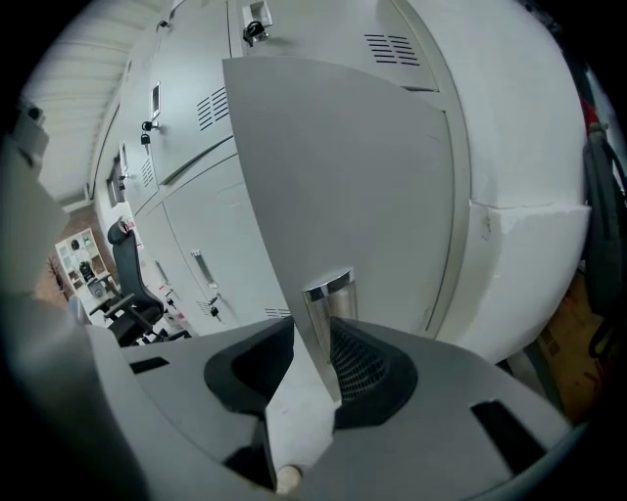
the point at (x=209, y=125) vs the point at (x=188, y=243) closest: the point at (x=209, y=125)
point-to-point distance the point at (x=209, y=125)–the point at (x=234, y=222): 0.181 m
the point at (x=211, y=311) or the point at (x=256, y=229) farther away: the point at (x=211, y=311)
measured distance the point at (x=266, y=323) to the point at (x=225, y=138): 0.270 m
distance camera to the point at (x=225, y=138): 0.184 m
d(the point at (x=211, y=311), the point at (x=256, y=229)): 0.289 m
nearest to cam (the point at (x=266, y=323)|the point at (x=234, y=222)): the point at (x=266, y=323)
